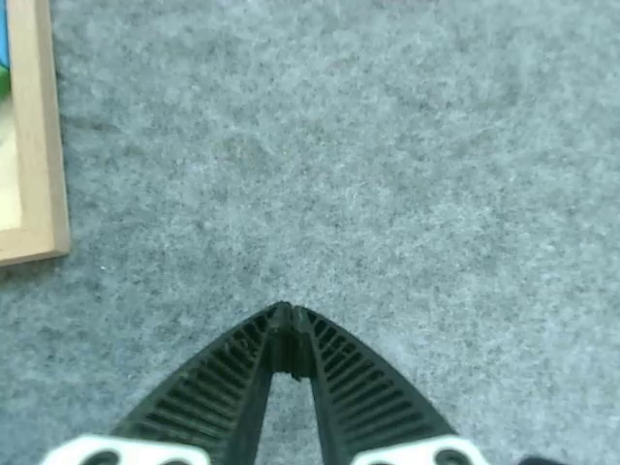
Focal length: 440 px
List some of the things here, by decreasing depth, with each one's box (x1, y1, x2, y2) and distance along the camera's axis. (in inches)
green block: [0, 66, 11, 98], 5.5 in
wooden tray: [0, 0, 70, 265], 5.2 in

